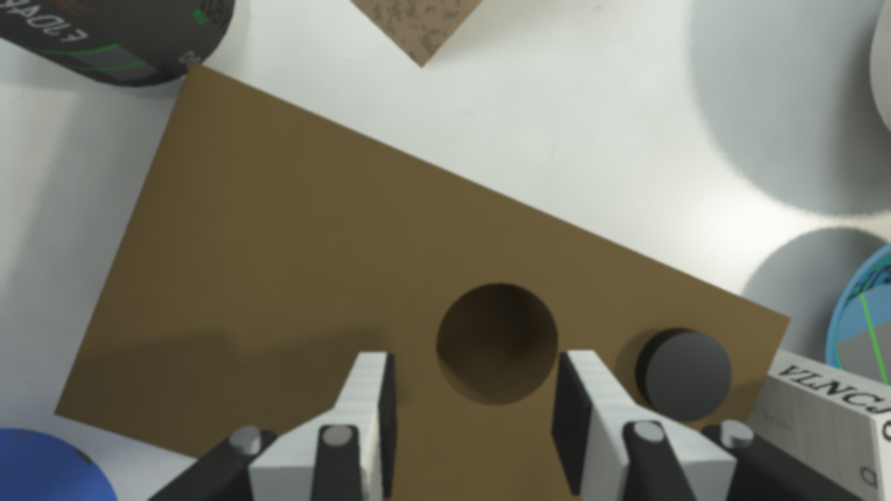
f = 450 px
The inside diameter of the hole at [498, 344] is 4.0 cm.
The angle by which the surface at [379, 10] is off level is 34 degrees.
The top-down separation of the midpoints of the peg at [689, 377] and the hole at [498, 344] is 6.2 cm.
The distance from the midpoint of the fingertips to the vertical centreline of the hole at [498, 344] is 1.3 cm.
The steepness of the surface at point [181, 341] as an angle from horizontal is 0 degrees.
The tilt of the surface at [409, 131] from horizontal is 0 degrees.
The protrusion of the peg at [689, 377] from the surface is 0.7 cm.
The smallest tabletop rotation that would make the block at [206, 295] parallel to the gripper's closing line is 22 degrees.
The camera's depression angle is 82 degrees.
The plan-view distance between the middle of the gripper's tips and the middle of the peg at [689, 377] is 7.4 cm.
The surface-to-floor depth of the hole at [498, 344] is 3.1 cm.
